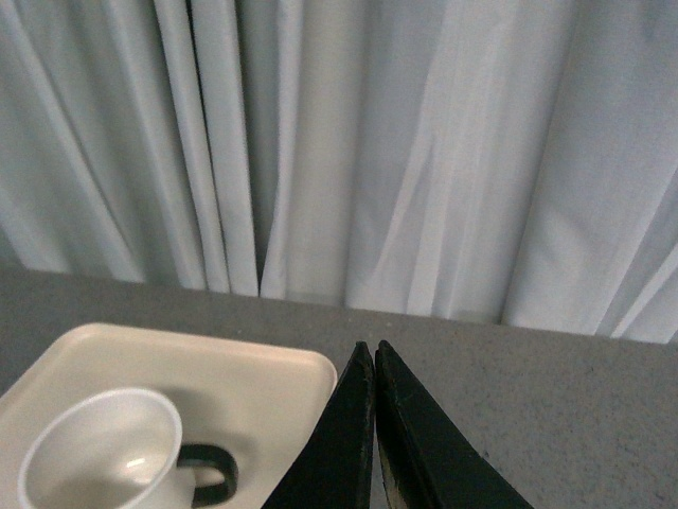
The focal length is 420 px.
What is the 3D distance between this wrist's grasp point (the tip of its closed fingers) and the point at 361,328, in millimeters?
401

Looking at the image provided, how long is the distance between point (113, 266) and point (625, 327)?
2.061ft

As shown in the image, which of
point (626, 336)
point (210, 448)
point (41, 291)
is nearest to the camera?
point (210, 448)

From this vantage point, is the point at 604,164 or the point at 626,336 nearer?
the point at 604,164

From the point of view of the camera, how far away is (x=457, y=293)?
1.614 feet

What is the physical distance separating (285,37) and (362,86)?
0.076 metres

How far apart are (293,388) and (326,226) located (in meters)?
0.179

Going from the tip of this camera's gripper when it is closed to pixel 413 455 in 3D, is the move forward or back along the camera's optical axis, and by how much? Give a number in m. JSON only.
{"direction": "back", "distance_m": 0.035}

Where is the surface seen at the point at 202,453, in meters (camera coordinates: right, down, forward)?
(-0.092, 0.131, 0.283)

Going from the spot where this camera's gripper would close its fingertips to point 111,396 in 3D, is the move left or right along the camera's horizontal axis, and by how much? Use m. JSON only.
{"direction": "left", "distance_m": 0.175}

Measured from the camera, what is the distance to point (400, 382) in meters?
0.082

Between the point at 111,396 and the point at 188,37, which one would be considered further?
the point at 188,37

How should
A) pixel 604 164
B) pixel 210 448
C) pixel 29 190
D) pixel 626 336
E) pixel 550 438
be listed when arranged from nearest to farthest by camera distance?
pixel 210 448 < pixel 604 164 < pixel 550 438 < pixel 626 336 < pixel 29 190

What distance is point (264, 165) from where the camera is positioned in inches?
17.39

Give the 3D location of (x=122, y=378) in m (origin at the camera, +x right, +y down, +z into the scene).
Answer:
(-0.223, 0.122, 0.431)

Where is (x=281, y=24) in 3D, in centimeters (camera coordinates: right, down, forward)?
(-4.7, -18.9, 33.7)

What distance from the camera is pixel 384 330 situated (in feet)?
1.618

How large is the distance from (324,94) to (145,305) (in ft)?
1.123

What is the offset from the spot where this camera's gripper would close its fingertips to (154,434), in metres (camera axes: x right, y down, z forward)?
(-0.153, 0.114, 0.228)

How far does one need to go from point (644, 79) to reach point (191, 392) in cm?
46.6

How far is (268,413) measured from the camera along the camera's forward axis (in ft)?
1.301

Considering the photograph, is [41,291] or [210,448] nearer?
[210,448]

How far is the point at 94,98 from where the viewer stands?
0.437 metres

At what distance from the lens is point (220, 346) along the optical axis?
461mm

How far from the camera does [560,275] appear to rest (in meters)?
0.434

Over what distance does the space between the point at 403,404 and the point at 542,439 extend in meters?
0.371

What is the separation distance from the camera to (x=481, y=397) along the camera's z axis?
0.415 meters
